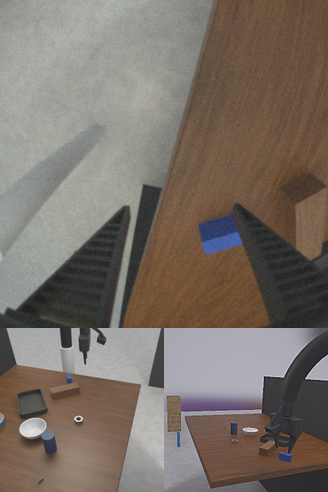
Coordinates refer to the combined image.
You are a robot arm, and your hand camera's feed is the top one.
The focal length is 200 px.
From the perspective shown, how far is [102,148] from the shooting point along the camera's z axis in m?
0.948

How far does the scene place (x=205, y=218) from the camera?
0.722 ft

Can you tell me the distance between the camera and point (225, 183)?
20.2cm

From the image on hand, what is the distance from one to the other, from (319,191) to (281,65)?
0.134 meters

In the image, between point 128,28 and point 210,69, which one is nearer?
point 210,69

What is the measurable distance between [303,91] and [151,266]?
11.25 inches

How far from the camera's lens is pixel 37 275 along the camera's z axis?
1444 millimetres

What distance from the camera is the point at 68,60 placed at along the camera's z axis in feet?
2.540

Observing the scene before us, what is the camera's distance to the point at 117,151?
0.955 metres

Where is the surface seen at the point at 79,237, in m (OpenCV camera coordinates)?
(-0.565, 0.489, 1.194)

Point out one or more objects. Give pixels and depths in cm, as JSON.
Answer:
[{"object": "block", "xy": [218, 234], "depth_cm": 19.7}]

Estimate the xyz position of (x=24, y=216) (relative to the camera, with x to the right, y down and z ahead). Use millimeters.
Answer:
(-279, 105, 325)

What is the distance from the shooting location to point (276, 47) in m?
0.146

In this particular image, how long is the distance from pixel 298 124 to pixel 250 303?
357mm

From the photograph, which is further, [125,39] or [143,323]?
[125,39]

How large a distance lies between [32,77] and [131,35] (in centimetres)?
53.0

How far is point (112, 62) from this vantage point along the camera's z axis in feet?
2.587

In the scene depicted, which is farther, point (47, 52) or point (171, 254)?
point (47, 52)
